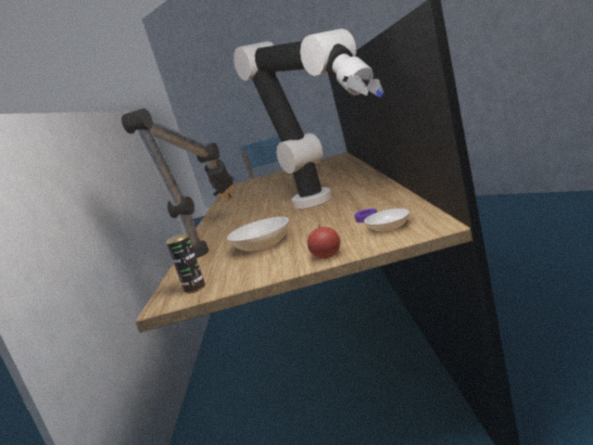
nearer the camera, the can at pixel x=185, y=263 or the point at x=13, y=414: the can at pixel x=185, y=263
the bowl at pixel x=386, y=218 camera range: 1.16 m
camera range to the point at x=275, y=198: 1.88 m
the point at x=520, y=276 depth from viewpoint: 2.10 m
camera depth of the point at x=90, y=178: 1.61 m
